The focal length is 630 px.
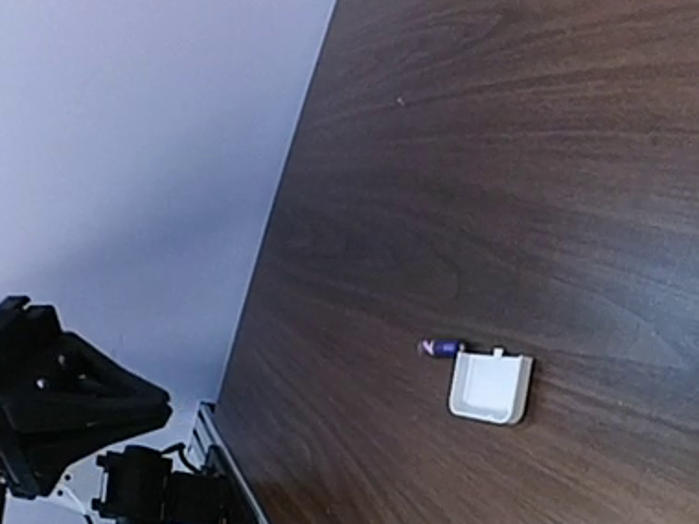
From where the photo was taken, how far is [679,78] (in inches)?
10.62

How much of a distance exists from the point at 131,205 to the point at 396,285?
0.46 m

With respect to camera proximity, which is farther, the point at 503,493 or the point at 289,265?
the point at 289,265

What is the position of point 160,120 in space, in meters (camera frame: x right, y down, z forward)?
(-0.245, -0.189, 0.781)

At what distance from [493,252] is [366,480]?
7.37 inches

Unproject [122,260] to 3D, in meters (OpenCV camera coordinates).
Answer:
(-0.299, -0.005, 0.788)

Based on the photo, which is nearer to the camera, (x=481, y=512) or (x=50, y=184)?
(x=481, y=512)

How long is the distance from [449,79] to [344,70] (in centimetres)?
24.1

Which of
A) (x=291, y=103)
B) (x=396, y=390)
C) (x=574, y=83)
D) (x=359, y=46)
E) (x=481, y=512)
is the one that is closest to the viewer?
(x=481, y=512)

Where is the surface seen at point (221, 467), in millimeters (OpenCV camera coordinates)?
(-150, 241, 696)

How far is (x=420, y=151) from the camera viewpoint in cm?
48.3

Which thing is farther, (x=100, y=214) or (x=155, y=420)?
(x=100, y=214)

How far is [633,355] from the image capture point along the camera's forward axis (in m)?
0.26

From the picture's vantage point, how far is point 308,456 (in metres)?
0.52

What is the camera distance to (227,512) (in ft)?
2.07

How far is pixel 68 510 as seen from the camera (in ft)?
2.60

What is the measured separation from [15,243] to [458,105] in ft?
1.93

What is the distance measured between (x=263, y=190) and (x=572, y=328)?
1.995 feet

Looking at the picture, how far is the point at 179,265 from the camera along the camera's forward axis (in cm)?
81.7

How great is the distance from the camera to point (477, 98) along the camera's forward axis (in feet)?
1.41

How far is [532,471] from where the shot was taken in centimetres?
29.3

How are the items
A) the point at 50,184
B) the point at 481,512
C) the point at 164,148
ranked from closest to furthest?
1. the point at 481,512
2. the point at 50,184
3. the point at 164,148

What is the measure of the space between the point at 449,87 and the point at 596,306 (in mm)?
244
